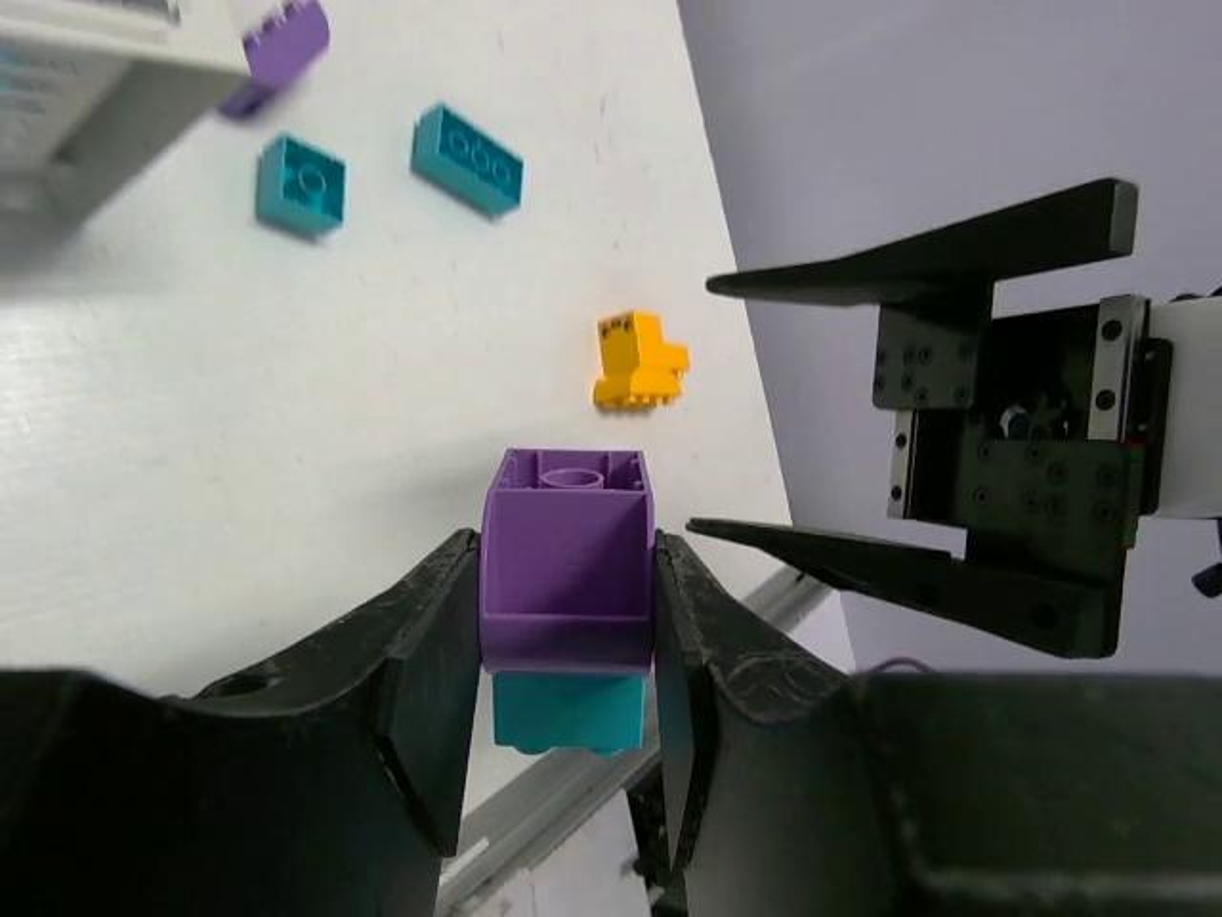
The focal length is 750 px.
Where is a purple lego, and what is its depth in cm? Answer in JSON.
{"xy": [566, 549], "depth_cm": 14.3}
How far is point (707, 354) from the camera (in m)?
0.64
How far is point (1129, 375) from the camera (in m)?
0.21
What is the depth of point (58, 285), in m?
0.27
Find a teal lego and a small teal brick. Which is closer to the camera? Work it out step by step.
Teal lego: at (545, 711), depth ≈ 15.7 cm
Small teal brick: at (455, 153), depth ≈ 41.0 cm
Comparison: 15.7 < 41.0
Answer: teal lego
